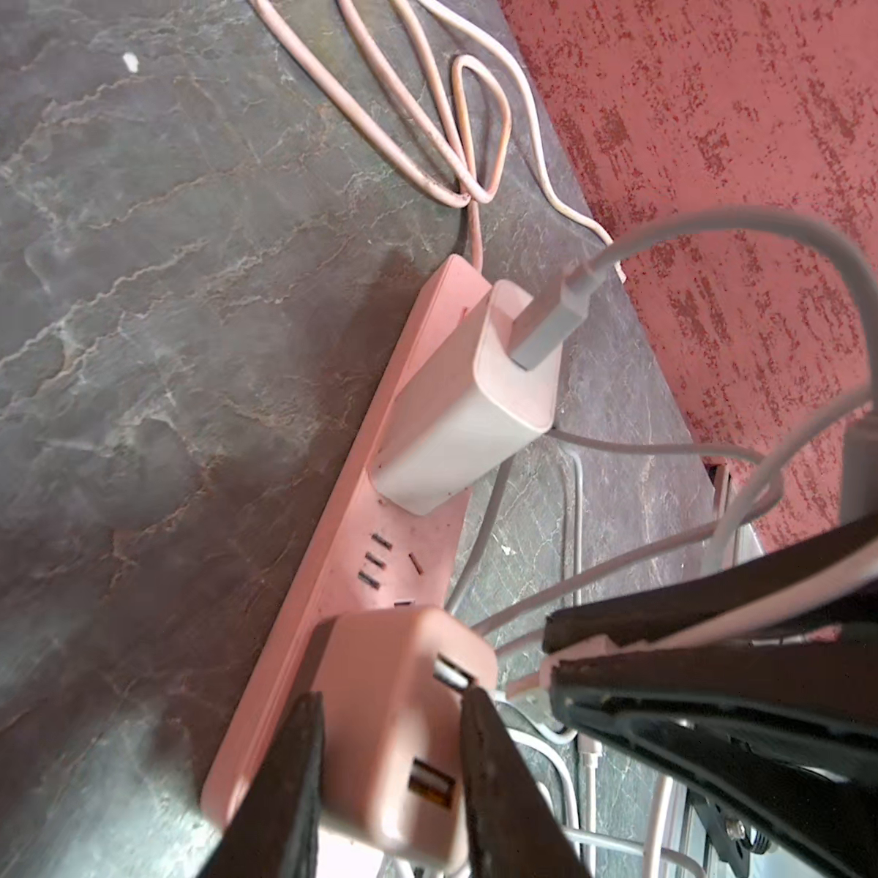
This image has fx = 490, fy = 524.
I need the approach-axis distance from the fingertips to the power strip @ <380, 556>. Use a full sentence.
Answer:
Counting only the direction the gripper points, the power strip @ <380, 556> is ahead of the jaw tips by 61 mm.
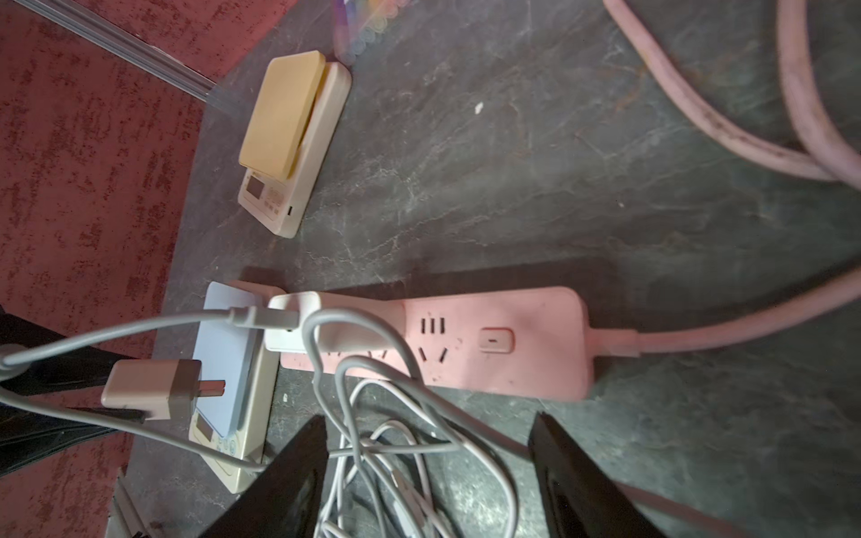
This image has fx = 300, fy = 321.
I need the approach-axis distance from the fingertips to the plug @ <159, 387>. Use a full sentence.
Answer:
Counting only the direction the gripper points, the plug @ <159, 387> is ahead of the jaw tips by 72 mm.
